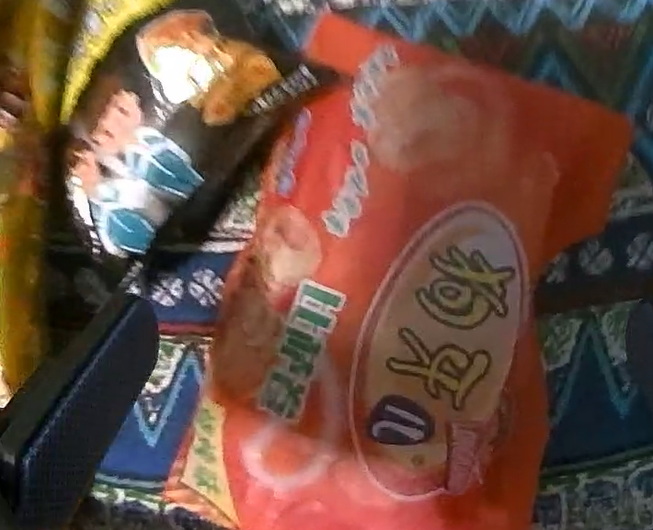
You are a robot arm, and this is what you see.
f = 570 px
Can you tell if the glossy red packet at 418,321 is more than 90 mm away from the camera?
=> Yes.
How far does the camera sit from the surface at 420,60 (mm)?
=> 134 mm from the camera.
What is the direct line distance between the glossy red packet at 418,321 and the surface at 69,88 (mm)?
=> It's about 114 mm.
